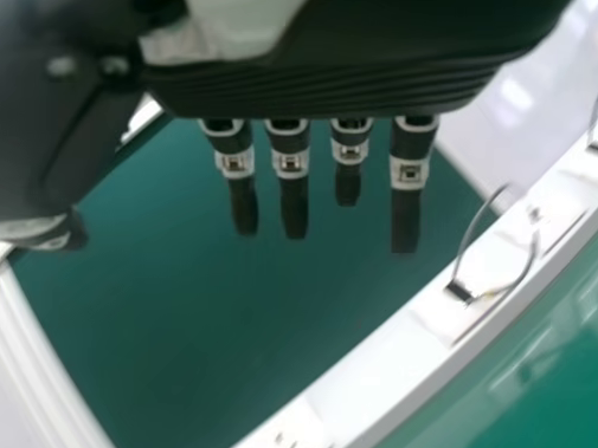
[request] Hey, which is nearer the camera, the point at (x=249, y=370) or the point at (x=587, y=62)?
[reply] point at (x=249, y=370)
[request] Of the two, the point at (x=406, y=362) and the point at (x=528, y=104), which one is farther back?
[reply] point at (x=528, y=104)
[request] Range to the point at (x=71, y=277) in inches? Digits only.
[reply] 23.7
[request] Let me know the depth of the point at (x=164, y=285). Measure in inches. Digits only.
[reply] 23.4
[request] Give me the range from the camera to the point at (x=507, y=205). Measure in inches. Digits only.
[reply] 23.9
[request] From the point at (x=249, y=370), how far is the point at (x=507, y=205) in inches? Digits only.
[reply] 17.0
